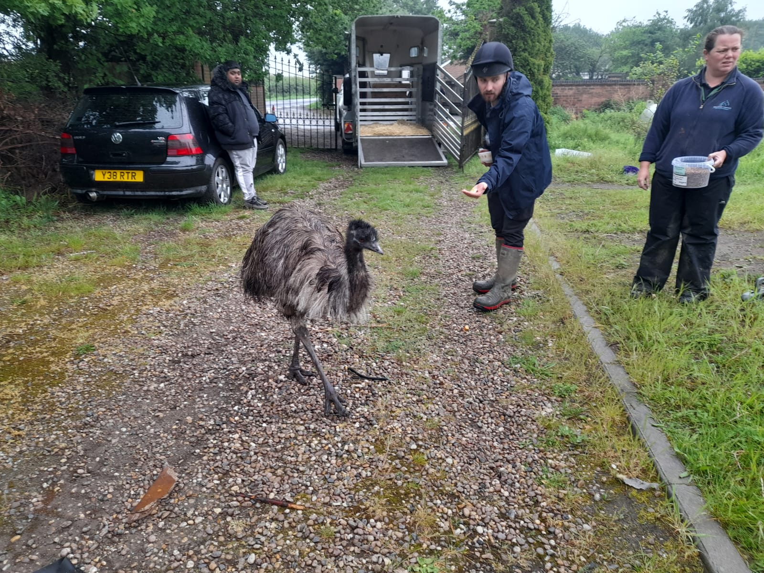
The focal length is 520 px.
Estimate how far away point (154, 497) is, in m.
3.02
